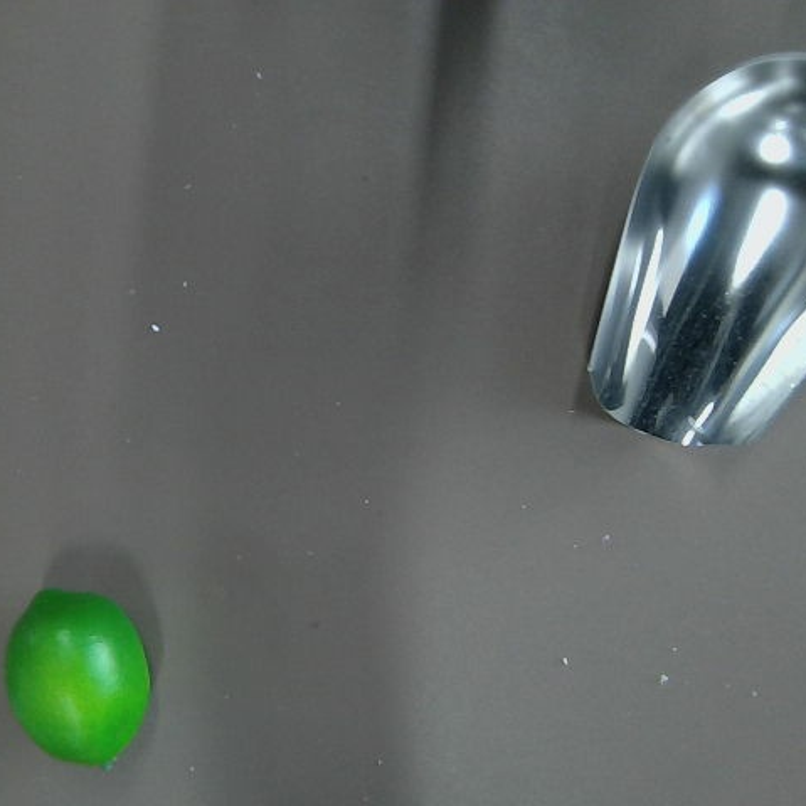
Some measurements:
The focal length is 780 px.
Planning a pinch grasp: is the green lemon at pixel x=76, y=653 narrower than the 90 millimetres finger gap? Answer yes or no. Yes
